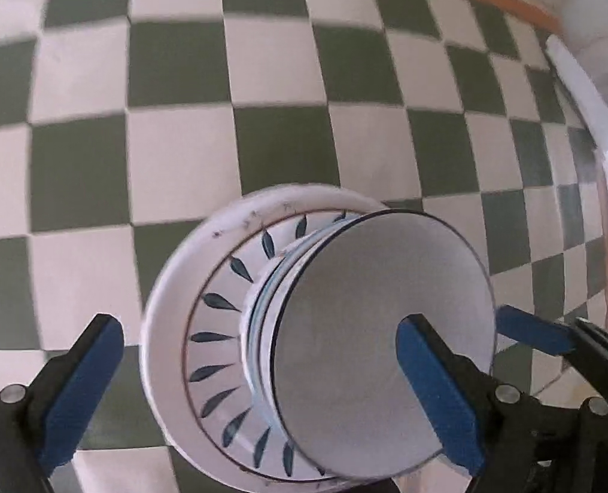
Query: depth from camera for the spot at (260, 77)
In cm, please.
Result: 26.3 centimeters
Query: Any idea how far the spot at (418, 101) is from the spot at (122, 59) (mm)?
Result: 260 millimeters
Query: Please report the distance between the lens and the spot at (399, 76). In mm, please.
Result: 306 millimeters
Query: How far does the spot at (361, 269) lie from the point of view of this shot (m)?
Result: 0.154 meters
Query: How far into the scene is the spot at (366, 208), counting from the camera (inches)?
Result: 9.3 inches
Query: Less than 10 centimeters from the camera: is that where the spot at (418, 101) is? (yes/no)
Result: no
